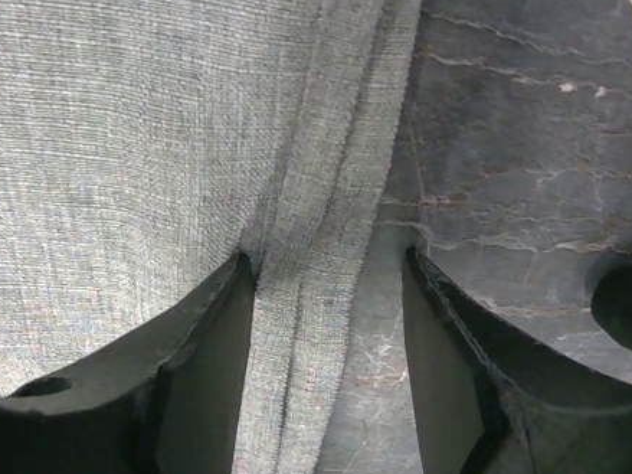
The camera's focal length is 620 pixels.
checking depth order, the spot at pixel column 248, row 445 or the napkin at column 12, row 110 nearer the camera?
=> napkin at column 12, row 110
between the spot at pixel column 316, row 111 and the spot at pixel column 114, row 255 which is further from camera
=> spot at pixel column 114, row 255
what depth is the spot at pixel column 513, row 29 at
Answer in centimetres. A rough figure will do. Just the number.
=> 12
